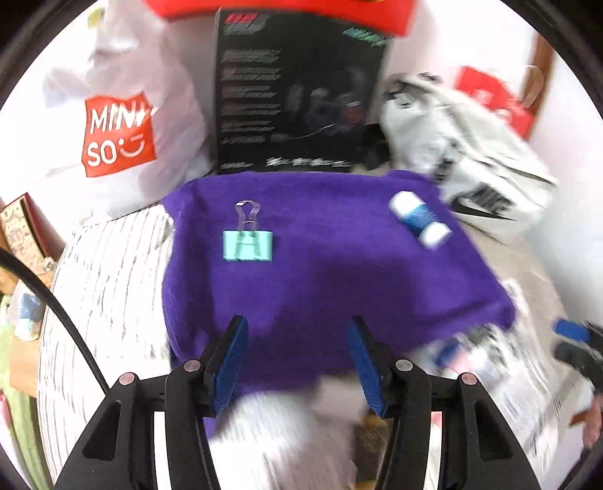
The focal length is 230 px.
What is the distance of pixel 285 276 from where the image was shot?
207mm

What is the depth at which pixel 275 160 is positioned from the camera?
0.299 metres

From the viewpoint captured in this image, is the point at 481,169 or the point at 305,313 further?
the point at 481,169

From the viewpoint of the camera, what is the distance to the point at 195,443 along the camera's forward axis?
4.2 cm

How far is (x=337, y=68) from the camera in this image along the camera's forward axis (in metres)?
0.201

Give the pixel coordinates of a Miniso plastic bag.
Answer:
(117, 132)

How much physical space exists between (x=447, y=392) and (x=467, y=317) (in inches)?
5.61

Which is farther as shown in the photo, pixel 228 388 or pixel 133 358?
pixel 133 358

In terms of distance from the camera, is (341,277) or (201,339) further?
(341,277)

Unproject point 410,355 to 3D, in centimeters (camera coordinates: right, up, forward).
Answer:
(10.1, -8.3, 17.7)

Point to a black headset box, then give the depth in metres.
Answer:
(297, 94), 0.225 metres

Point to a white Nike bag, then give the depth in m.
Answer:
(463, 151), 0.236 m

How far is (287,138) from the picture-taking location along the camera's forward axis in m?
0.276

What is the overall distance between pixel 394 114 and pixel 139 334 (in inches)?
17.18

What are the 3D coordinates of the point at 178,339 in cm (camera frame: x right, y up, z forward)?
(-7.7, -5.0, 12.9)

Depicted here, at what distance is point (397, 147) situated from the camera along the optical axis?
0.327 m

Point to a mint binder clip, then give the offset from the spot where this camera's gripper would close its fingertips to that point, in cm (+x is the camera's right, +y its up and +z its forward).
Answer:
(248, 245), offset (-4.5, 5.0, 7.6)

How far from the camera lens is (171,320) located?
13.5cm

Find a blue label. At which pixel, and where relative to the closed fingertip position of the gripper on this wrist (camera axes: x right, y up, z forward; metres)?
[420,218], offset (0.146, 0.086, 0.114)

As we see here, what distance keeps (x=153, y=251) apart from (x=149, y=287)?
44 millimetres

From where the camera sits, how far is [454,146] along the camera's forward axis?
235mm

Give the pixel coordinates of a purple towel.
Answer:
[320, 271]

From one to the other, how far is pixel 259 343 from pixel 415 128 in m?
0.342
